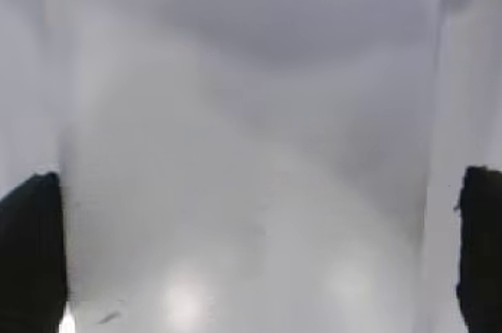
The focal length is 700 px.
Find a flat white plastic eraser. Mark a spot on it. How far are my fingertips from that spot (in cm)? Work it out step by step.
Where the fingertips would meet: pixel (262, 216), depth ≈ 12.1 cm
Flat white plastic eraser: pixel (245, 167), depth ≈ 11.6 cm
Forward = object depth − fingertip depth = 11.6 − 12.1 = -0.5 cm
Right of the fingertips ≈ -0.3 cm
Down from the fingertips ≈ -0.9 cm
Total distance = √(forward² + right² + down²) = √((-0.5)² + (-0.3)² + (-0.9)²) = 1.1 cm
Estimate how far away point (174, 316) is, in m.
0.12
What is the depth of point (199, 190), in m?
0.12
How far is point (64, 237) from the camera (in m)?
0.12
